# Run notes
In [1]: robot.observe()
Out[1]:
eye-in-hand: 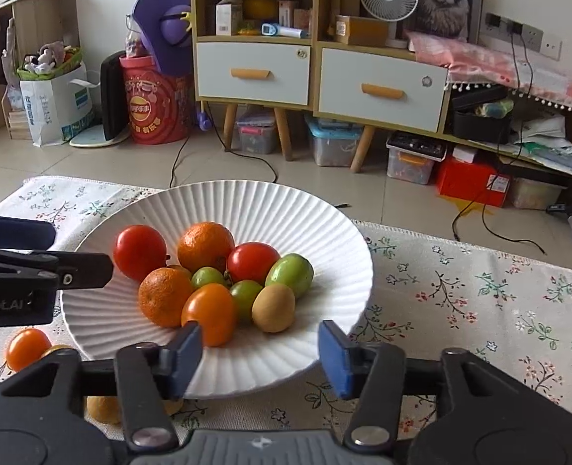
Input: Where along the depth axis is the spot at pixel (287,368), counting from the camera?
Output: 6.8 in.
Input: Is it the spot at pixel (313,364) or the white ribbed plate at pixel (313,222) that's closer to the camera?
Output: Pretty sure it's the spot at pixel (313,364).
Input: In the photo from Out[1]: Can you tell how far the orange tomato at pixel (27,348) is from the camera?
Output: Approximately 7.3 in.
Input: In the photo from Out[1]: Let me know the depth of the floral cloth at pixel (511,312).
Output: The depth is 10.3 in.
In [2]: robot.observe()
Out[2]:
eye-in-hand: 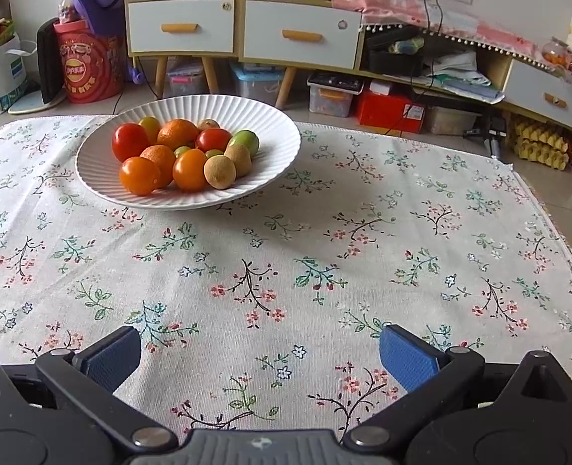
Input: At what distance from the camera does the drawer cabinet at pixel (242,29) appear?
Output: Looks like 40.2 in.
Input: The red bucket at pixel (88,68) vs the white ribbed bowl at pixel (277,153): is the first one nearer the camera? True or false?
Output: False.
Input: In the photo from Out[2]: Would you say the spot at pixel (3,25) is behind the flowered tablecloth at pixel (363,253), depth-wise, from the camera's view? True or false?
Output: True.
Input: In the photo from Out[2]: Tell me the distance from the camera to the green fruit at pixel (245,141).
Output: Its depth is about 12.5 in.
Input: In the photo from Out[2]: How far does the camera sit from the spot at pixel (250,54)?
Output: Around 42.5 in.
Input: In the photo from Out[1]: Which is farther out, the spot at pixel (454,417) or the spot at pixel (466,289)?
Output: That's the spot at pixel (466,289).
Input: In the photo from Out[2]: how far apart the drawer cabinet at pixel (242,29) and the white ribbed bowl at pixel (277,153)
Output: Approximately 35.6 in.
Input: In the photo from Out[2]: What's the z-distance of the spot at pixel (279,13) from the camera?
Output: The camera is 38.6 in from the spot at pixel (279,13).
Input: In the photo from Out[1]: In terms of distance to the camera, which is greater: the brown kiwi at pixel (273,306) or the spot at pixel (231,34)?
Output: the spot at pixel (231,34)
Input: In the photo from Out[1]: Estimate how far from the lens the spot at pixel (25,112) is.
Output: It's about 51.7 in away.
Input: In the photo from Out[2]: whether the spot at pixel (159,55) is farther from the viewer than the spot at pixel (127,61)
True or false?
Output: False.
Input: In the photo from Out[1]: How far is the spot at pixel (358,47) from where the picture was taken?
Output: The camera is 35.8 in from the spot at pixel (358,47).
